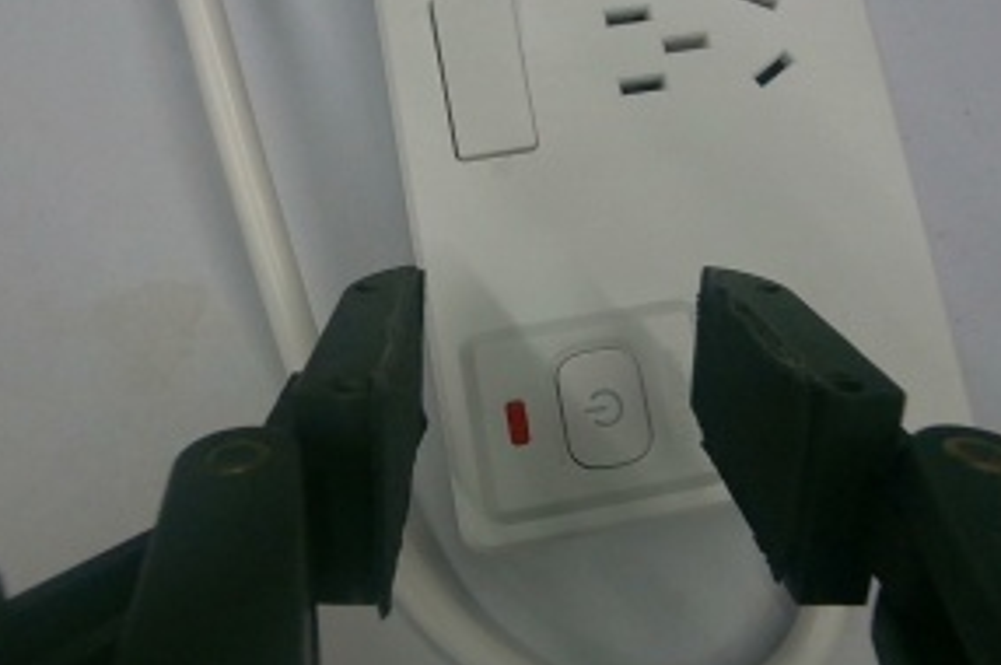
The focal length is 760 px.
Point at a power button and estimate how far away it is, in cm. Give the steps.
Position in the image: (600, 379)
Edge pixels: (594, 350), (613, 464)
Size in the image = sqrt((613 - 594)^2 + (464 - 350)^2) = 116 px
Real size ≈ 1.8 cm
Distance from the camera = focal length * real size / size in the image = 760 * 1.8 / 116 = 11.8 cm
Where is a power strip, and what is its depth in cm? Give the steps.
Position in the image: (645, 124)
Edge pixels: (410, 210), (890, 110)
Size in the image = sqrt((890 - 410)^2 + (210 - 110)^2) = 490 px
Real size ≈ 8.3 cm
Distance from the camera = focal length * real size / size in the image = 760 * 8.3 / 490 = 12.9 cm
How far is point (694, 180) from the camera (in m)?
0.125
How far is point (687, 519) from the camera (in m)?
0.141
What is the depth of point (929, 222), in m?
0.151
